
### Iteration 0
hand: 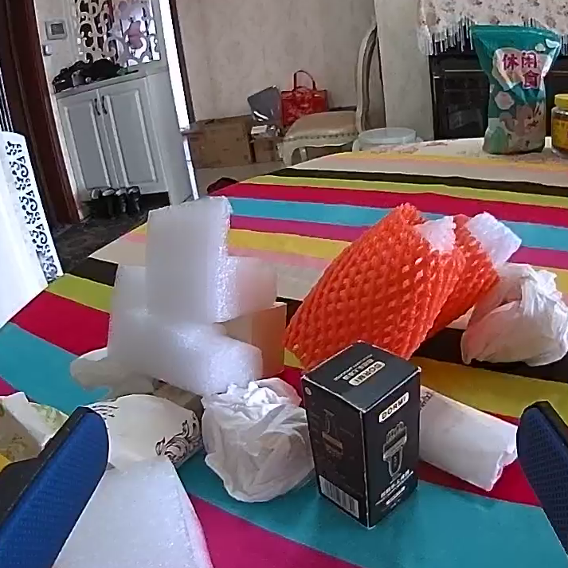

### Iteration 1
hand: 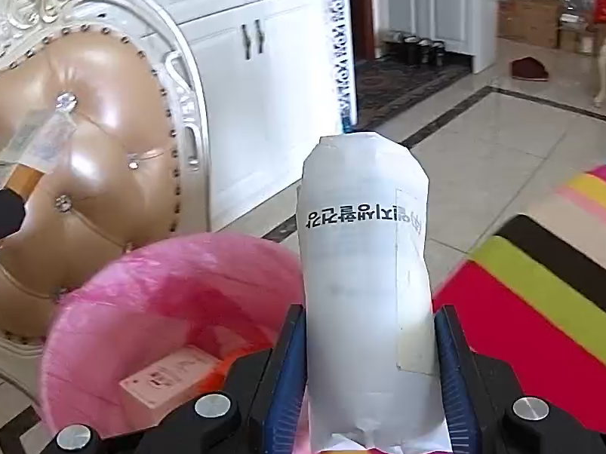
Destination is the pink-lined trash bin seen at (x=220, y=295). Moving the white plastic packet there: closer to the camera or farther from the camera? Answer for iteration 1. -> Farther.
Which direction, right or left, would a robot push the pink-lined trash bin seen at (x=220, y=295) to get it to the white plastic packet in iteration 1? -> Right.
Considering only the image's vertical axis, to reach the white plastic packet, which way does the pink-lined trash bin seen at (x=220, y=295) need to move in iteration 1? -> Up.
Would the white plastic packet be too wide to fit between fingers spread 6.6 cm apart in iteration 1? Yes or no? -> No.
